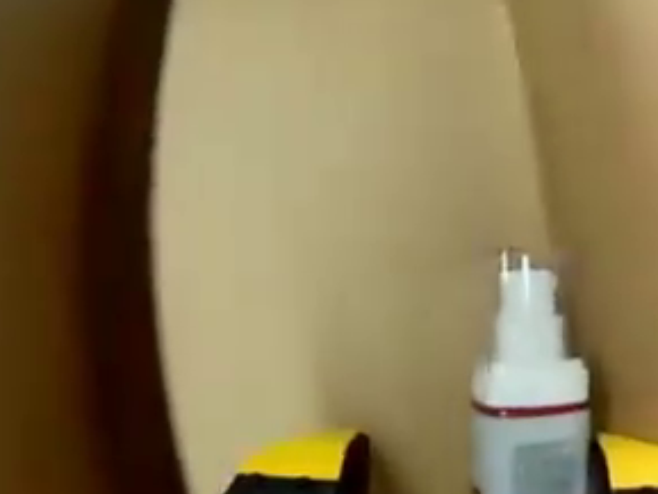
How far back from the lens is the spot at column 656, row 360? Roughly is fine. 3 inches.
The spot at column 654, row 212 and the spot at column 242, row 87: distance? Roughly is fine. 5 inches.
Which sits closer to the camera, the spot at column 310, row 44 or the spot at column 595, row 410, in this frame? The spot at column 595, row 410.
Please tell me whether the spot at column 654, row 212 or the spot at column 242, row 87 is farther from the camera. The spot at column 242, row 87.
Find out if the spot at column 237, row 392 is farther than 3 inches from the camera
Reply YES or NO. YES.
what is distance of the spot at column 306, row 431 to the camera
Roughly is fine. 5 inches.
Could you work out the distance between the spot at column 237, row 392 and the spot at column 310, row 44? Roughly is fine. 4 inches.
